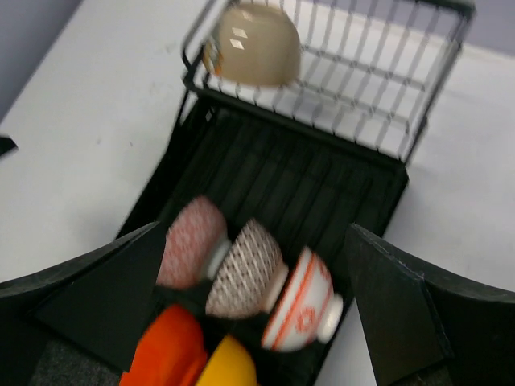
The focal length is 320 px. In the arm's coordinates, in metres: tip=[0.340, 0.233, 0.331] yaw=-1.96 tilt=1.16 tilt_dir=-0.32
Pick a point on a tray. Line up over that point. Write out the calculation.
Tray: pixel (308, 182)
Going straight down, the gripper lands at: (301, 266)
Offset right in the picture ≈ 0.016 m
Offset up in the picture ≈ 0.114 m
Picture right, in the arm's axes = (cos(yaw), sin(yaw)) = (cos(-1.96), sin(-1.96)) = (-0.379, -0.925)
Picture up, in the arm's axes = (-sin(yaw), cos(yaw)) = (0.925, -0.379)
Move = offset right × picture right + offset up × picture up = 0.016 × (-0.379, -0.925) + 0.114 × (0.925, -0.379) = (0.099, -0.058) m
Target = tip + move = (0.340, 0.233) + (0.099, -0.058) = (0.439, 0.175) m
Distance to move = √(0.099² + (-0.058)²) = 0.115 m
Lined up to begin with (within 0.02 m)? 0.115 ≥ 0.02, so no
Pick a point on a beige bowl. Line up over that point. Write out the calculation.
Beige bowl: pixel (253, 47)
Going straight down, the gripper lands at: (301, 266)
Offset right in the picture ≈ -0.026 m
Offset up in the picture ≈ 0.201 m
Picture right, in the arm's axes = (cos(yaw), sin(yaw)) = (cos(-1.96), sin(-1.96)) = (-0.379, -0.925)
Picture up, in the arm's axes = (-sin(yaw), cos(yaw)) = (0.925, -0.379)
Move = offset right × picture right + offset up × picture up = -0.026 × (-0.379, -0.925) + 0.201 × (0.925, -0.379) = (0.196, -0.052) m
Target = tip + move = (0.340, 0.233) + (0.196, -0.052) = (0.536, 0.181) m
Distance to move = √(0.196² + (-0.052)²) = 0.203 m
Lined up to begin with (within 0.02 m)? 0.203 ≥ 0.02, so no
